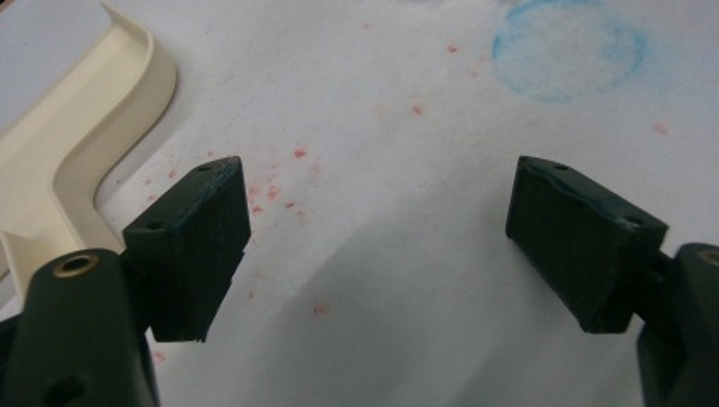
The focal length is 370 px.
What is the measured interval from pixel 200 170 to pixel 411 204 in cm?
6.2

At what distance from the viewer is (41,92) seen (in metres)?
0.218

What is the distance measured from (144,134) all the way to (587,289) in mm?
181

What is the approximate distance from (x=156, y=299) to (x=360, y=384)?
0.184ft

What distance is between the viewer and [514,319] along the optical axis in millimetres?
94

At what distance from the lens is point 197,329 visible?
0.246ft

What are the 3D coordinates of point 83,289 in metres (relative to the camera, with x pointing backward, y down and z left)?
(-0.061, 0.014, 0.046)

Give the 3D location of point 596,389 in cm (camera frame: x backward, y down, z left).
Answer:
(-8.3, 4.2, -5.4)

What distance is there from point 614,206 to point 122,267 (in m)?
0.093

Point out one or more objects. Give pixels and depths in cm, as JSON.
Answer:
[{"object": "dustpan handle", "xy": [58, 170], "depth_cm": 14.5}]

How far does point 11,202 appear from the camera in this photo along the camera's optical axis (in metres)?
0.177

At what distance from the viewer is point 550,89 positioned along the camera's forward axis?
11.8 cm

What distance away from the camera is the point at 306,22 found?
0.557ft

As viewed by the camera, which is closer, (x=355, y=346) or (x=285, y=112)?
(x=355, y=346)

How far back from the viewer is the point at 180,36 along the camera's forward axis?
197mm

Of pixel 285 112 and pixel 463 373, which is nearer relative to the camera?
pixel 463 373

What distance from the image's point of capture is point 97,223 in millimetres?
144

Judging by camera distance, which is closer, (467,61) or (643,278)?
(643,278)
